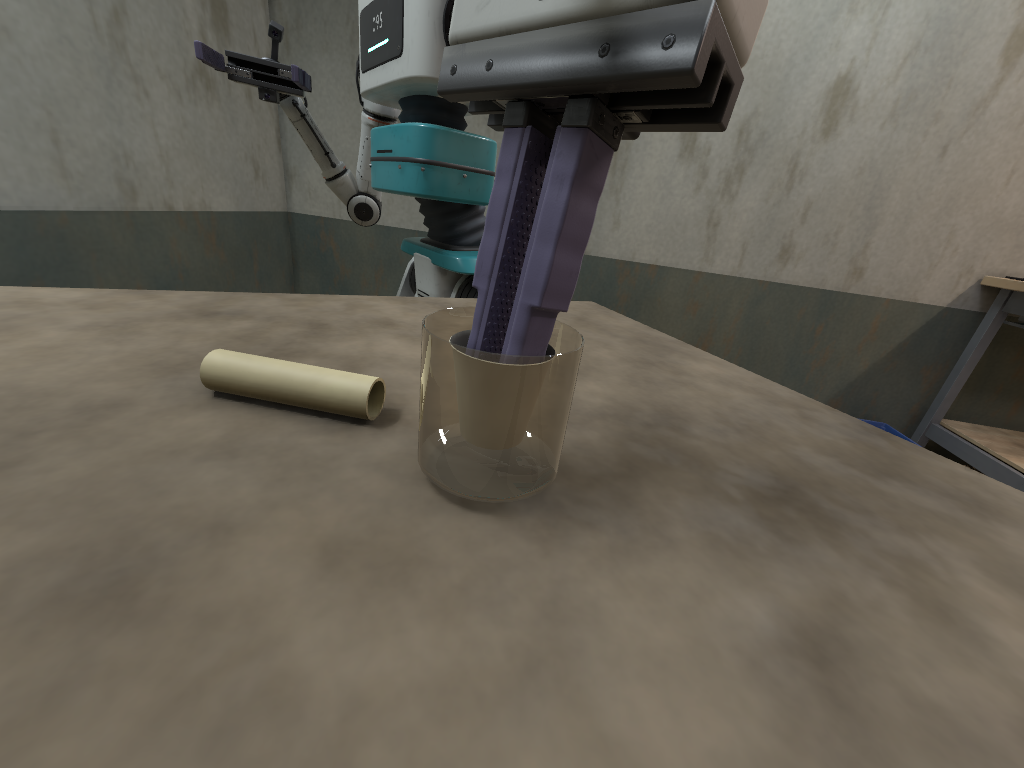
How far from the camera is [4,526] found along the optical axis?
163 millimetres

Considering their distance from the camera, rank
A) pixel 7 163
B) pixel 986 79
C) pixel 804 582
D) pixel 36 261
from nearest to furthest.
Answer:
pixel 804 582
pixel 7 163
pixel 36 261
pixel 986 79

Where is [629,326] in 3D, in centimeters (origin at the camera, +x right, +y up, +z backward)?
(17.3, 8.4, -59.7)

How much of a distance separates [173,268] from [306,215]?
73.3 centimetres

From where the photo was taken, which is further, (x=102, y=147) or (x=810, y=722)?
(x=102, y=147)

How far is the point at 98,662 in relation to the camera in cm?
12.4

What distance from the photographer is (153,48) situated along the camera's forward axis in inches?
53.44

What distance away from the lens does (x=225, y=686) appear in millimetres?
122

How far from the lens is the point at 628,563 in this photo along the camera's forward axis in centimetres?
18.6

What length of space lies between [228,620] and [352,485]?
0.08 metres

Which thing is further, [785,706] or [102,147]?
[102,147]

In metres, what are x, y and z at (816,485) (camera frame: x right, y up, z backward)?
(0.199, -0.066, -0.265)

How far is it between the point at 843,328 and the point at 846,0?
1271mm

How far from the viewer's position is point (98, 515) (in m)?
0.17

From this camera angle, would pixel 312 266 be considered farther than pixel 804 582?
Yes

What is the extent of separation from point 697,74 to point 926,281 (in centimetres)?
246.3

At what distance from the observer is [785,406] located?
38.5 centimetres

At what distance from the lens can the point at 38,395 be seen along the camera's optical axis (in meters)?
0.25

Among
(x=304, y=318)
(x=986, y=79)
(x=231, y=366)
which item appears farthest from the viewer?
(x=986, y=79)

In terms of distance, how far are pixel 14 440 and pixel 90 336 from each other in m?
0.17

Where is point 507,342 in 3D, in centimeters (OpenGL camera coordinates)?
(-0.2, 2.0, -19.7)

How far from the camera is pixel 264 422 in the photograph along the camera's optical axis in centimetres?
25.3

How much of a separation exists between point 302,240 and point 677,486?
2.41m
